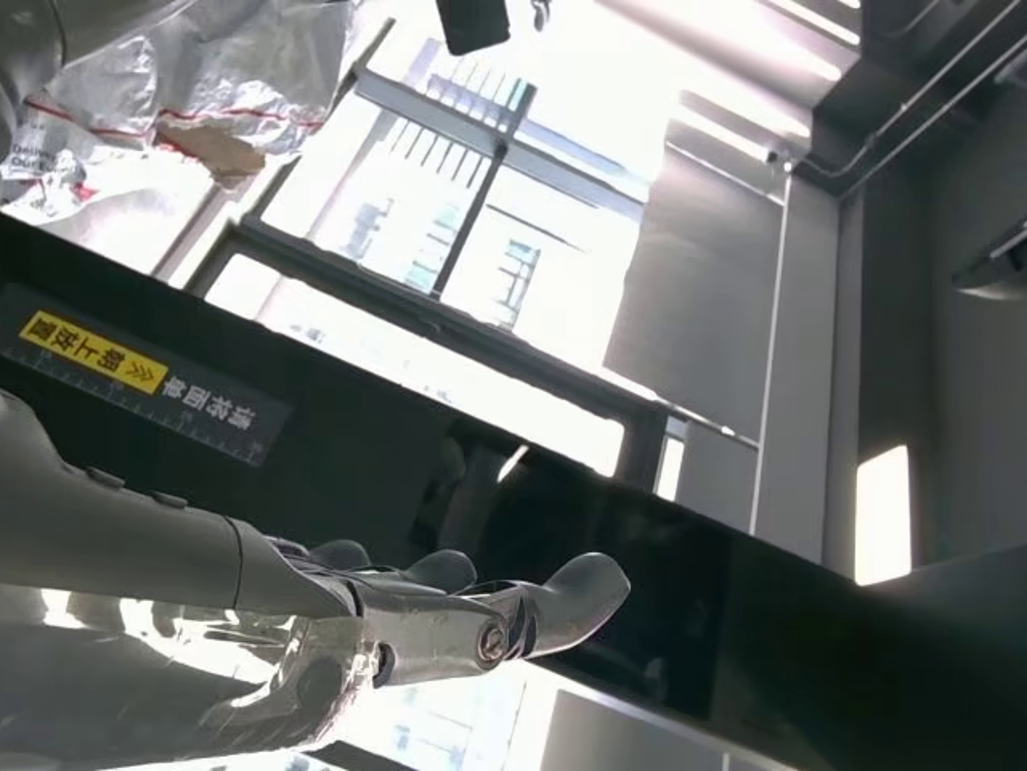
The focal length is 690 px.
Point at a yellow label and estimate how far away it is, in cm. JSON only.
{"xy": [52, 333], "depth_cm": 42.2}
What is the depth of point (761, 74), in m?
3.94
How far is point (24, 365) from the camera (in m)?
0.41
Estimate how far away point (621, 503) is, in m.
0.49
